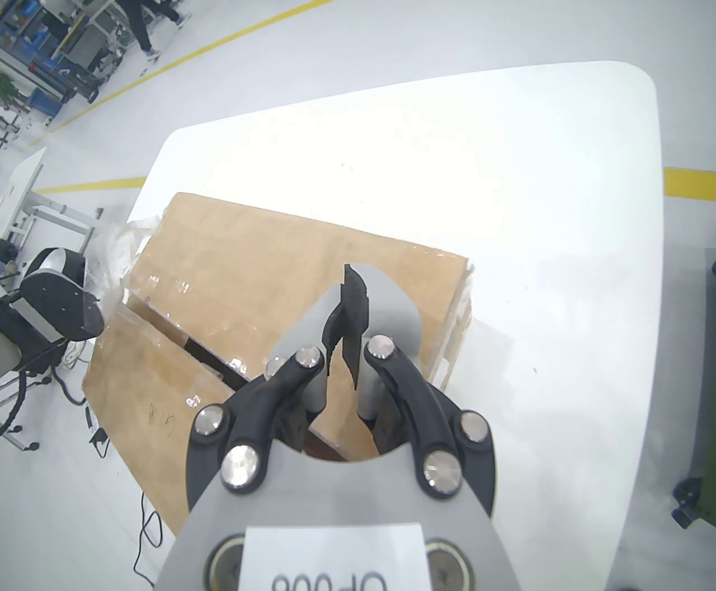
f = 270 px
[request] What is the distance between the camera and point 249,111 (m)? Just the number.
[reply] 1.72
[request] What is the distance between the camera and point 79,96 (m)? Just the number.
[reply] 4.00
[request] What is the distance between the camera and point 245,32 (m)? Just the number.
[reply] 2.13
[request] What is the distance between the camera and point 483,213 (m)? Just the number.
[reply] 0.31
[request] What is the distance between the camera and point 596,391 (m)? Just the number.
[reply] 0.22
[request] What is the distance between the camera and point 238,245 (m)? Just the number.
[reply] 0.22
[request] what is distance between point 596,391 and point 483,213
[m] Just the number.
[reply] 0.21
